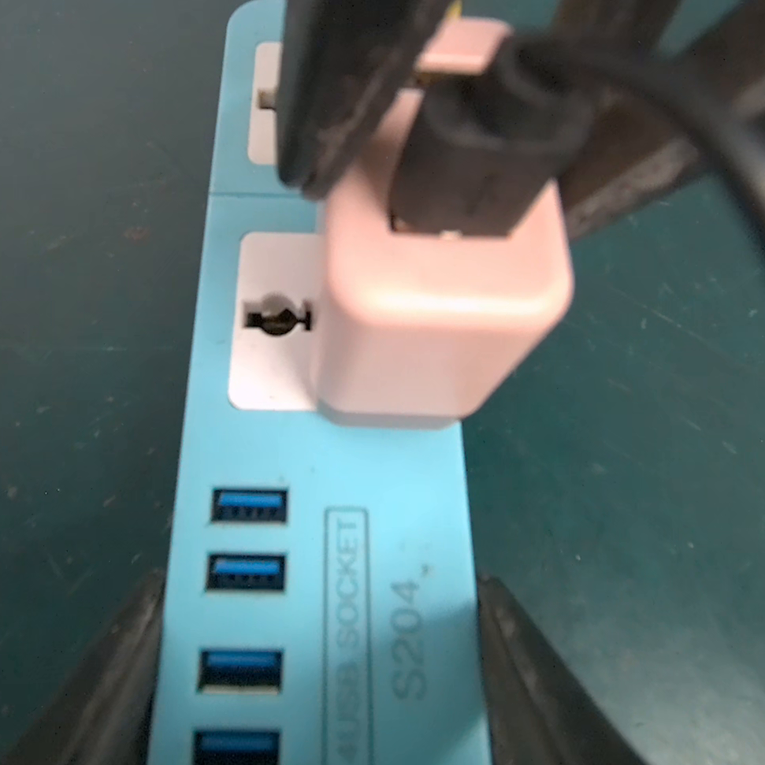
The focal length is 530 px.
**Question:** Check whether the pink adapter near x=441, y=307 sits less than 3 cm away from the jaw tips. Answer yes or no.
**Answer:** no

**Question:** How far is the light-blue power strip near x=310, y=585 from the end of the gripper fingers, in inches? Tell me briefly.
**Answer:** Measured at the fingertips, my distance to the light-blue power strip near x=310, y=585 is 0.5 in.

